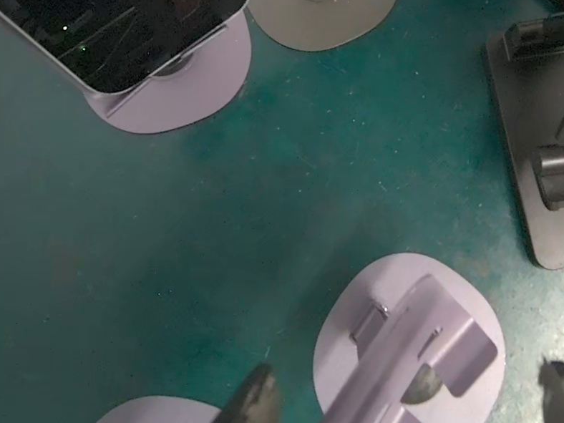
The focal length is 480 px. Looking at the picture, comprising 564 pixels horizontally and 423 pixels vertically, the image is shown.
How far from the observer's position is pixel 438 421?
0.22 meters

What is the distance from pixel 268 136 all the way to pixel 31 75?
11.8 centimetres

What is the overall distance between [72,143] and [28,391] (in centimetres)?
10.1

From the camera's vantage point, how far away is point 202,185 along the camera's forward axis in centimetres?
24.8

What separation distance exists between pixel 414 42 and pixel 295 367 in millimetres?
157

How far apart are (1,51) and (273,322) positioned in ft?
0.60

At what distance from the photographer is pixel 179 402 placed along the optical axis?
0.797 ft

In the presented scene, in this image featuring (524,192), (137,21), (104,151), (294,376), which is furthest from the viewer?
(104,151)

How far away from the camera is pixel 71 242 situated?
257 millimetres

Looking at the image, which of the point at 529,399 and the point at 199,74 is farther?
the point at 199,74

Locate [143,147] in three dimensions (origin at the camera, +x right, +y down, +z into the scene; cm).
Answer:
(-6.3, -3.1, 25.4)

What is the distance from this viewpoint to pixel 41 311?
257 millimetres

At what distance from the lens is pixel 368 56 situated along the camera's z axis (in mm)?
237

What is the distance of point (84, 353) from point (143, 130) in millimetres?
95

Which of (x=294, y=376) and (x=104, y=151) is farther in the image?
(x=104, y=151)

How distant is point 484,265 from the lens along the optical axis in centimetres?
22.2

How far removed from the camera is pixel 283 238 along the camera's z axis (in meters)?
0.24

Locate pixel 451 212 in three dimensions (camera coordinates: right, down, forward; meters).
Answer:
(0.082, 0.001, 0.226)

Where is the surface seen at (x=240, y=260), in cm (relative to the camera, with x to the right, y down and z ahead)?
(-1.7, 2.0, 24.3)

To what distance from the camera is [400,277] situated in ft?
0.75

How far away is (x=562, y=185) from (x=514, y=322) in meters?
0.07

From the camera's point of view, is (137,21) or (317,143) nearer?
(137,21)

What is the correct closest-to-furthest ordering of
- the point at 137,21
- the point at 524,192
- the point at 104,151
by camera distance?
the point at 137,21
the point at 524,192
the point at 104,151
